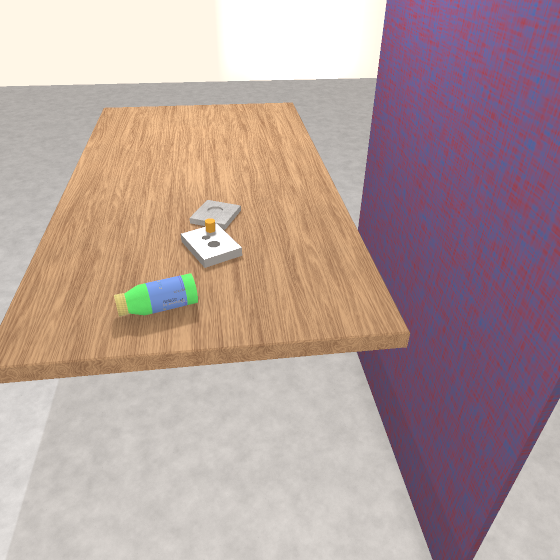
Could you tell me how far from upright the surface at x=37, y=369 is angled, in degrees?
2
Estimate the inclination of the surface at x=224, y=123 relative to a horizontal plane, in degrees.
0
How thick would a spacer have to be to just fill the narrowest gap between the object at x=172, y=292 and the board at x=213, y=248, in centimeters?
6
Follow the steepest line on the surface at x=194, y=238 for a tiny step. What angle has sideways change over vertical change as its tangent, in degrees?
89
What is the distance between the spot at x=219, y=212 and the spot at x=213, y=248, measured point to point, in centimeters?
13
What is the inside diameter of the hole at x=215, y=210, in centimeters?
3
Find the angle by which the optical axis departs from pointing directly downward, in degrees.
53
